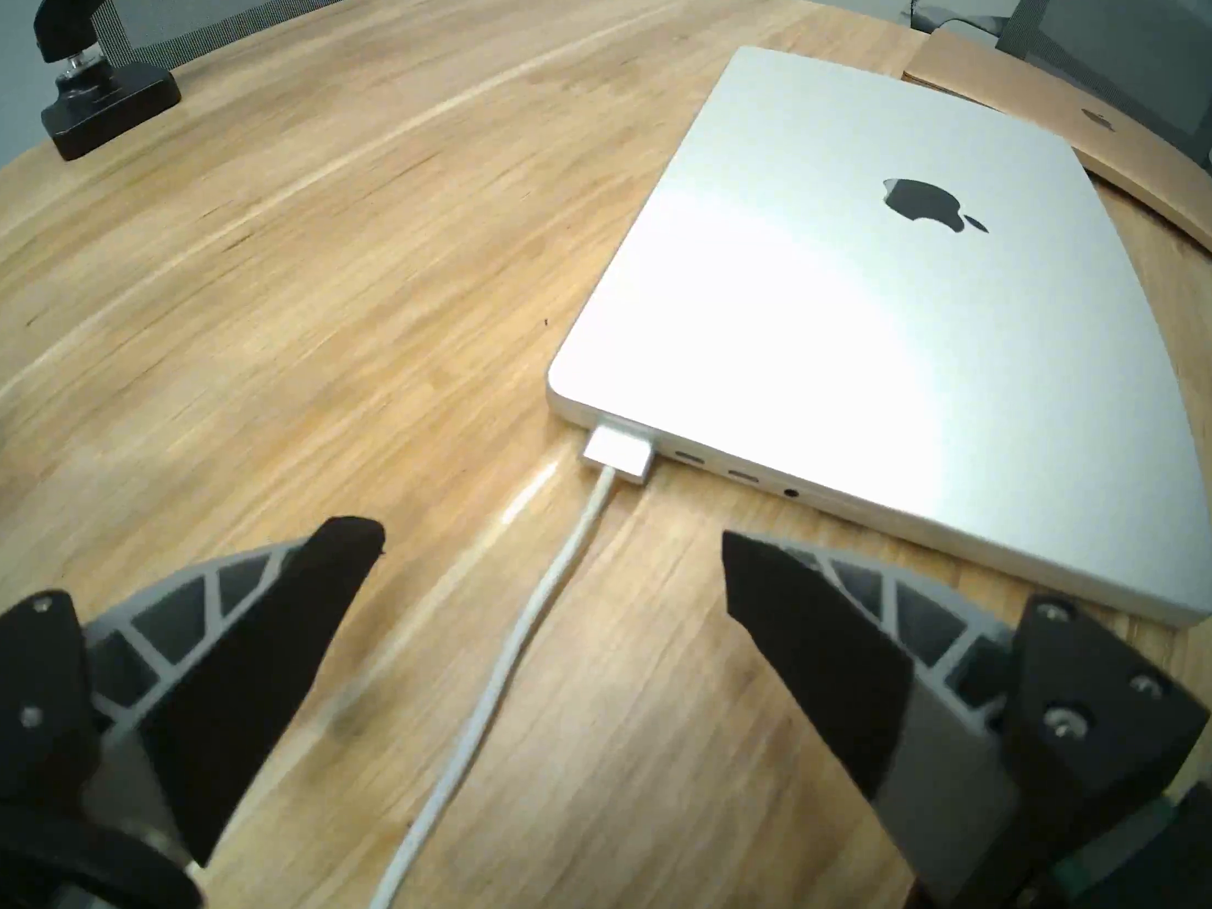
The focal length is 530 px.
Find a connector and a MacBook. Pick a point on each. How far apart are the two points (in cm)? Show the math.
Connector: pixel (616, 452), depth ≈ 14.4 cm
MacBook: pixel (918, 342), depth ≈ 15.9 cm
Offset in the image plane ≈ 10.4 cm
Depth offset = 15.9 - 14.4 = 1.5 cm
Distance = √(offset in the image plane² + depth offset²) = √(10.4² + 1.5²) = 10.5 cm
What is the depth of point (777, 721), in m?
0.11
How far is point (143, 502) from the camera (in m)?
0.15
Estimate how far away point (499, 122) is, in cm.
29.3
